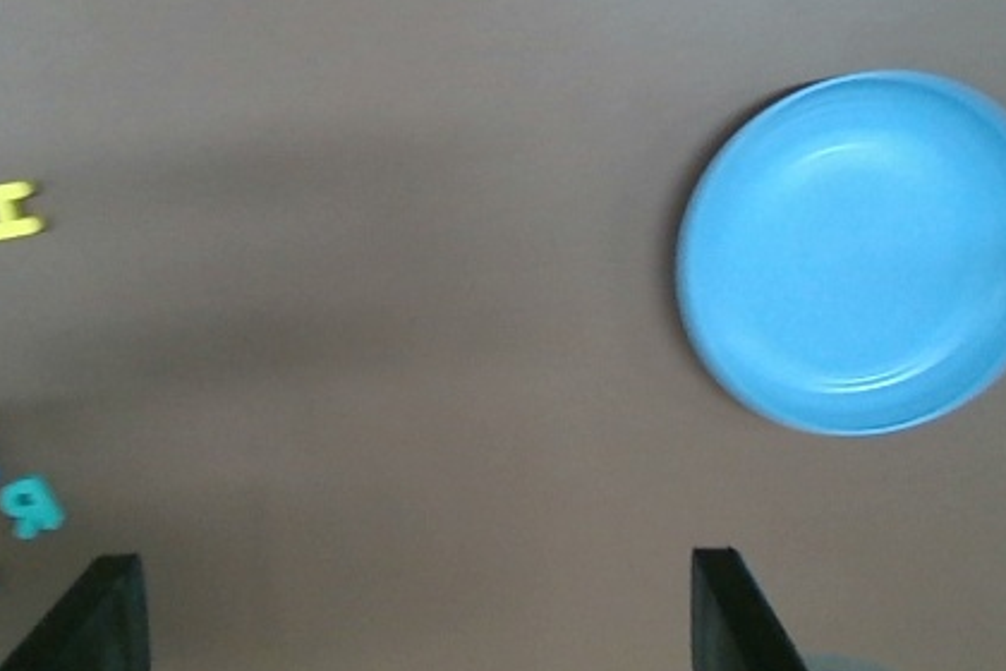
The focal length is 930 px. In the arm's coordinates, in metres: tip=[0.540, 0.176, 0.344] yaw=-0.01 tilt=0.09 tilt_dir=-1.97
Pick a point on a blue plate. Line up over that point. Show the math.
Blue plate: pixel (873, 233)
Going straight down, the gripper lands at: (477, 210)
Gap right in the image: about 0.214 m
Gap up in the image: about -0.015 m
Image right, in the arm's axes = (cos(yaw), sin(yaw)) = (cos(-0.01), sin(-0.01)) = (1.000, -0.010)
Image up, in the arm's axes = (-sin(yaw), cos(yaw)) = (0.010, 1.000)
Move = gap right * image right + gap up * image up = 0.214 * (1.000, -0.010) + (-0.015) * (0.010, 1.000) = (0.214, -0.017) m
New position = tip + move = (0.540, 0.176) + (0.214, -0.017) = (0.754, 0.159) m
Length of the move = sqrt(0.214^2 + (-0.017)^2) = 0.215 m
Lined up before the move (within 0.02 m)? 0.215 >= 0.02, so no
